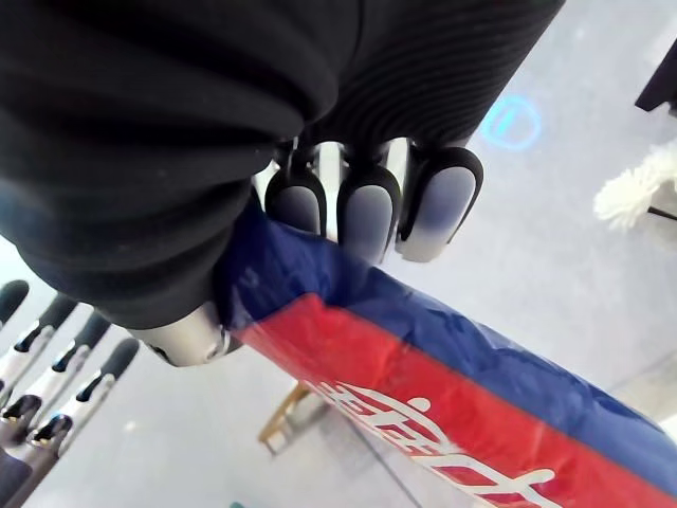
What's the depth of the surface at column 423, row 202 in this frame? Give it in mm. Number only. 92
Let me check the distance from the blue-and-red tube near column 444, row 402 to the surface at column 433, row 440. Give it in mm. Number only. 11
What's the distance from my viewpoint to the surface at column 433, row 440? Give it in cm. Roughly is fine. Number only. 8
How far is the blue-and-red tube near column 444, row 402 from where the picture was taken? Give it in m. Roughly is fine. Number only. 0.07
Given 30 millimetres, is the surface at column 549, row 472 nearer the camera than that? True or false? false
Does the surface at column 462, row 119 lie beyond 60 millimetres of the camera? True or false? true
